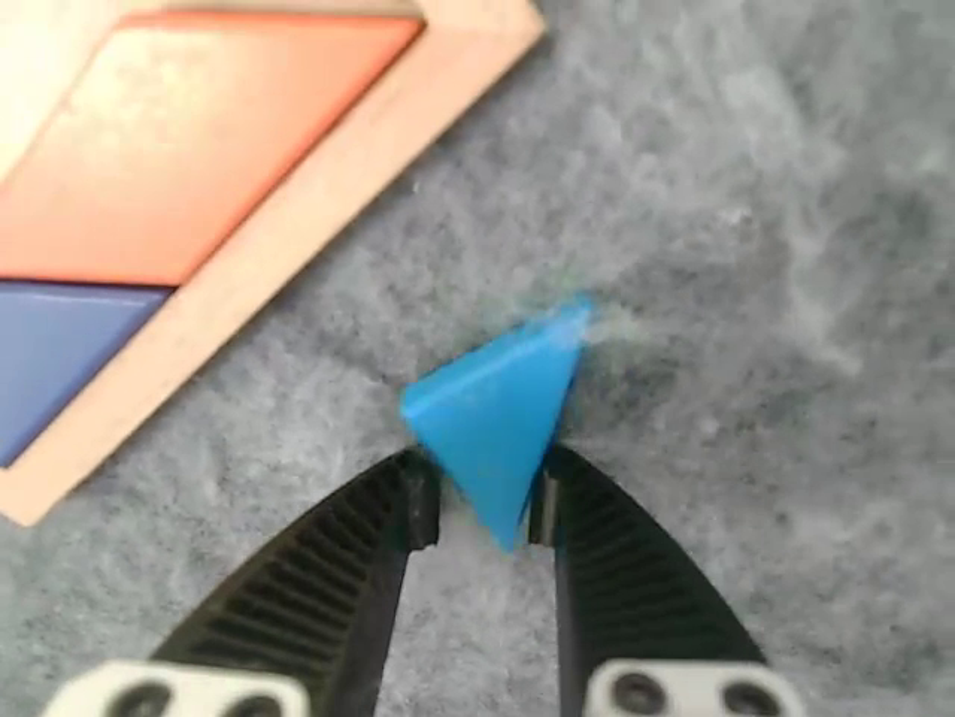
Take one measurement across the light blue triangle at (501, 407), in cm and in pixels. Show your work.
Physical size ≈ 2.4 cm
Endpoints: (417, 381), (555, 425)
Size in pixels = √((555 − 417)² + (425 − 381)²) = 145 px
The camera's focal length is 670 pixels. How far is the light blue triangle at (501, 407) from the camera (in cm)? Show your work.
Depth = focal length × physical size ÷ size in pixels = 670 × 2.4 ÷ 145 = 11.1 cm
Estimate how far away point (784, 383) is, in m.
0.113
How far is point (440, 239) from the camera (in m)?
0.103
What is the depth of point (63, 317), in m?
0.100
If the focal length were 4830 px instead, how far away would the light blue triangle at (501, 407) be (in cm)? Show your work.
Depth = focal length × physical size ÷ size in pixels = 4830 × 2.4 ÷ 145 = 79.9 cm
